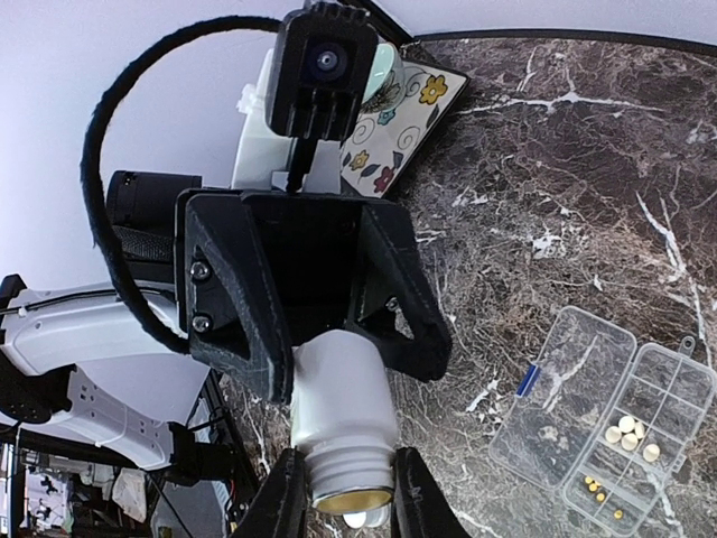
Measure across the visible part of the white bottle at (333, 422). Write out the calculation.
Actual size ~ 2.7 cm
Edge pixels: (292, 422), (396, 422)
Apparent size = 396 - 292 = 104 px
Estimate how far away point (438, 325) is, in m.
0.108
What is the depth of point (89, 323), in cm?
24.7
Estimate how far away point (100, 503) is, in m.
2.312
